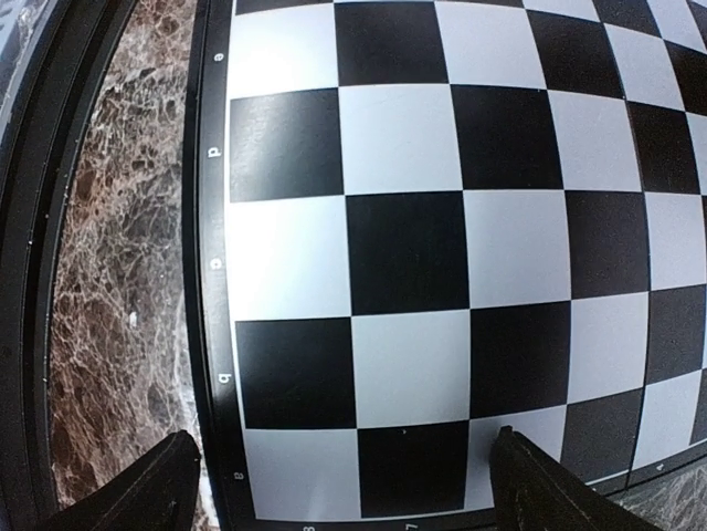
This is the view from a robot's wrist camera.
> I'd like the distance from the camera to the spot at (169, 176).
11.7 centimeters.
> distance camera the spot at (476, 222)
9.6 centimeters.
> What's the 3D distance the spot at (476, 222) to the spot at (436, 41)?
5.5 centimeters.
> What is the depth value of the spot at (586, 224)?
9.4 centimeters.
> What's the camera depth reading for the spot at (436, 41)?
9.6 centimeters.
